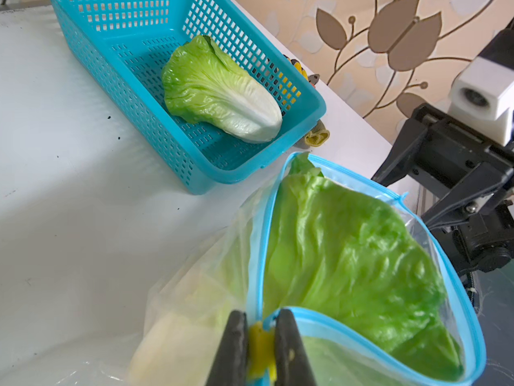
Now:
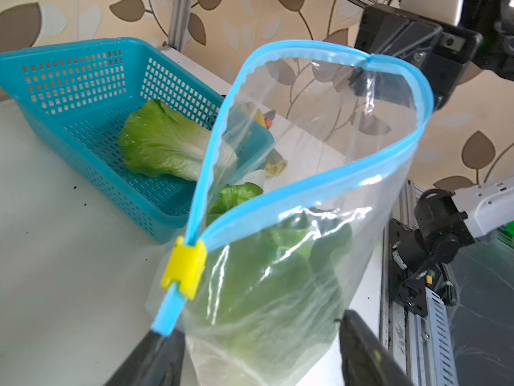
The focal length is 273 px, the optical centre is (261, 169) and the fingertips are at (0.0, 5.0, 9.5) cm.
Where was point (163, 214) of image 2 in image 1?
[207, 164]
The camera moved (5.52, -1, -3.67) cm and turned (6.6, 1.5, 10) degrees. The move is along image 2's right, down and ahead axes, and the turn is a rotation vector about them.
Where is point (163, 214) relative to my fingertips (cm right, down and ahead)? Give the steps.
Match in image 1: (207, 164)
Lens distortion: small
Without the rotation = (207, 164) rotated by (-6.6, -1.5, -10) degrees = (202, 206)
Parallax in x = 202 - 163 = 39 px
Pixels from centre = 202 - 261 = -59 px
Depth = (focal length × move right - pixels from centre × move ahead) / parallax = (273 × 5.52 - (-59) × (-3.67)) / 39 = (1506.96 - 216.53) / 39 = 1290.43 / 39 = 33.1 cm
Right of the camera ≈ -12.0 cm
Down from the camera ≈ 5.1 cm
From the fingertips = (right, down, depth) - fingertips = (-12.0, 5.1, 33.1) - (0.0, 5.0, 9.5) = (-12.0, 0.1, 23.6) cm
Between the fingers? no
